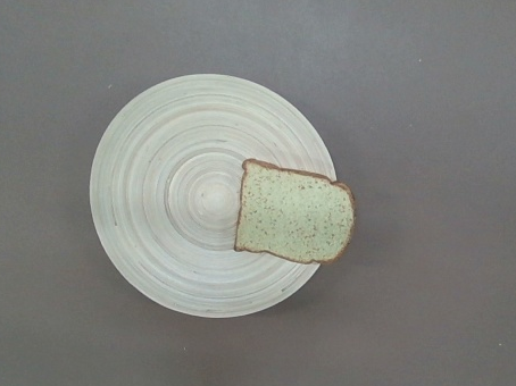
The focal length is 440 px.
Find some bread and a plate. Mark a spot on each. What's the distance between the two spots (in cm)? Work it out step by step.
Bread: at (297, 212), depth ≈ 52.8 cm
Plate: at (171, 156), depth ≈ 53.7 cm
Offset across the image ≈ 16.9 cm
Depth offset = 53.7 - 52.8 = 0.9 cm
Total distance = √(offset across the image² + depth offset²) = √(16.9² + 0.9²) = 16.9 cm
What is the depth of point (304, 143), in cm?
51.9
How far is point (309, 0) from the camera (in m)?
0.50
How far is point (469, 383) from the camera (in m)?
0.66
